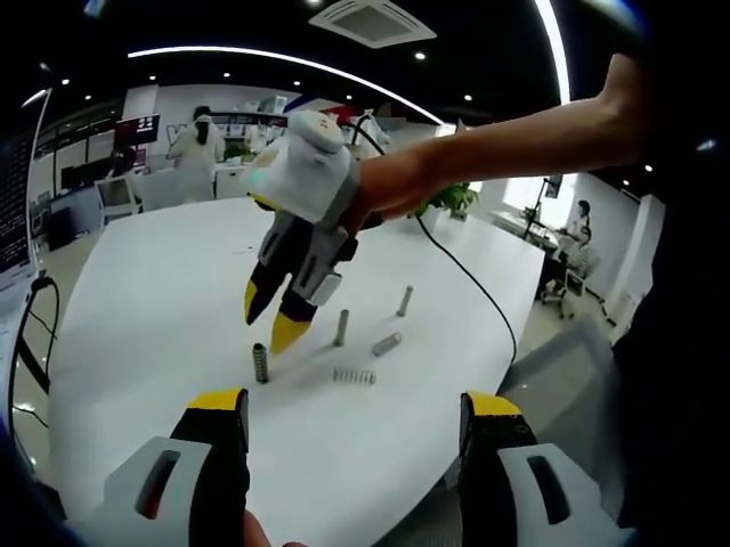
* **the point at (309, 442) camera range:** 0.20 meters
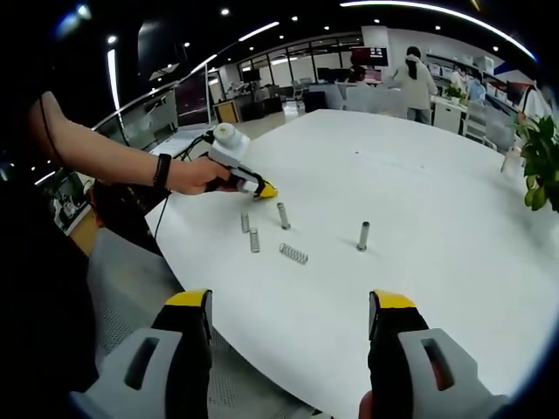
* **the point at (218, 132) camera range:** 0.29 meters
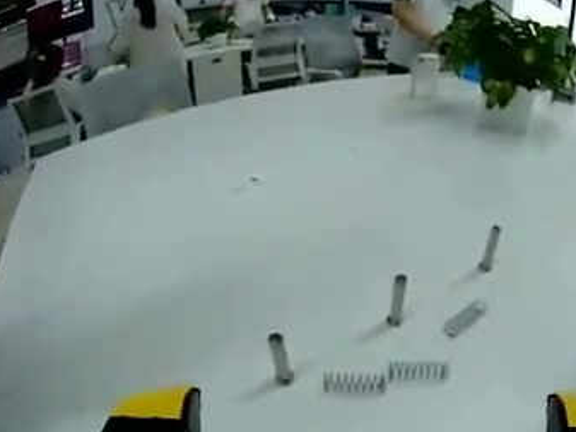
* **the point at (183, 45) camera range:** 2.36 meters
